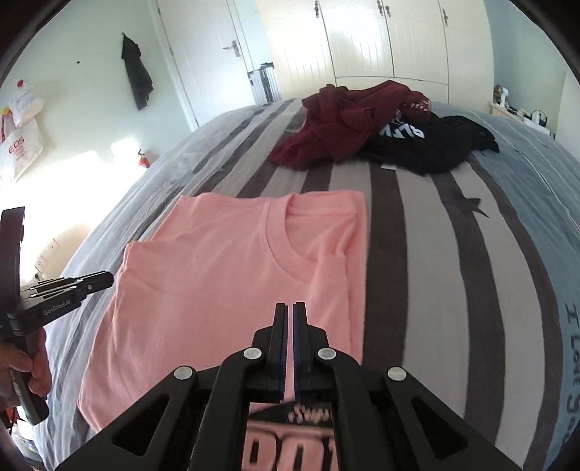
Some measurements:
Input: What's the distance between pixel [397, 94] and pixel [204, 390]? Report lengths in centimetres. Just the number.
Output: 52.3
Input: Pixel [137, 92] is how far from pixel [201, 319]? Report lengths in centimetres. Just the number.
Output: 239.1
Input: Pixel [281, 178] to pixel [278, 249], how far? Report lengths in centimetres. Just the number.
Output: 17.5
Input: What's the depth to pixel [278, 249]? Report lengths in centimetres. Just the number.
Output: 23.4
Input: Say the depth of pixel [337, 65]. Report lengths in centimetres. Just the number.
Output: 105.0
Input: Pick the farther one: pixel [397, 94] or pixel [137, 92].
Output: pixel [137, 92]
Input: Pixel [201, 319] — depth? Report lengths in centimetres. Just the number.
Output: 19.7
Input: which of pixel [204, 390] and pixel [281, 178] does the camera see from farther away
Output: pixel [281, 178]
